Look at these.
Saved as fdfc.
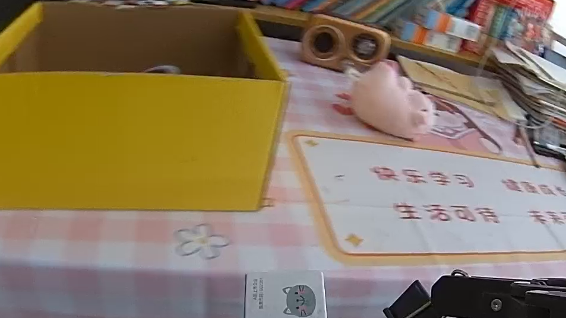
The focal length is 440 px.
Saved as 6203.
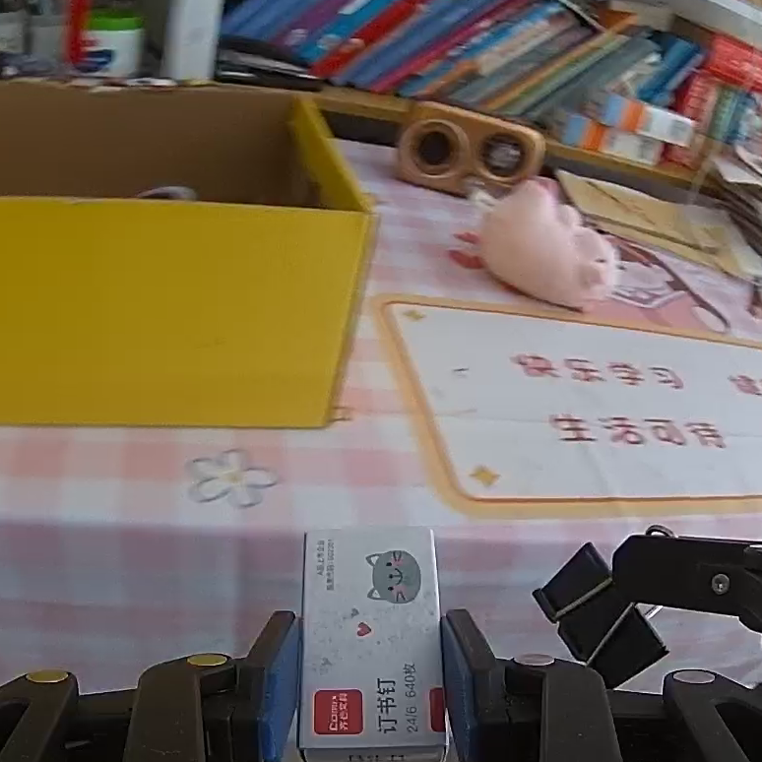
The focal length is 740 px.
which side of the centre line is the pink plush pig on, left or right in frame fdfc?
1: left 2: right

2

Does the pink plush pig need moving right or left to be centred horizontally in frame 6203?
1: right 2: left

2

